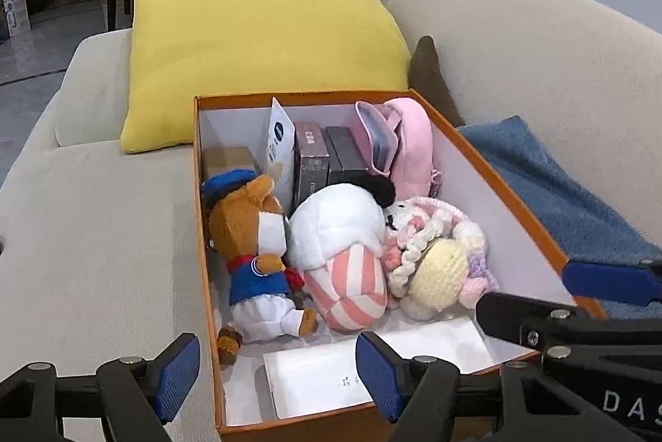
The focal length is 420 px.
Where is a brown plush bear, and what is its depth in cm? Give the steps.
Position in the image: (245, 220)
Edge pixels: (217, 176), (269, 339)
Size in the image = √((269 - 217)² + (339 - 176)²) = 171 px
Actual size ≈ 12.5 cm
Depth = focal length · actual size / size in the image = 420 · 12.5 / 171 = 30.7 cm
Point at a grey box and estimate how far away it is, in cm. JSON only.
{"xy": [310, 152], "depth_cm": 32.8}
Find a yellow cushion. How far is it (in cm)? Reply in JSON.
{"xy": [217, 26], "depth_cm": 51.6}
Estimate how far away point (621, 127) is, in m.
0.298
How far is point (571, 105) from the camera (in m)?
0.355
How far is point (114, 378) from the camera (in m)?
0.089
